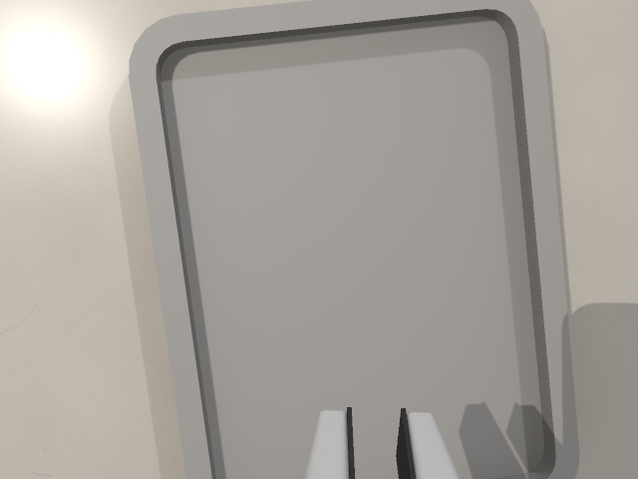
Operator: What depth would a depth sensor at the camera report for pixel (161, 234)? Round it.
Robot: 20 centimetres.
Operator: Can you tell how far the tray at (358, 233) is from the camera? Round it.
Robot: 21 centimetres.
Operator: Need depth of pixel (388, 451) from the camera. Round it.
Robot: 21 centimetres.
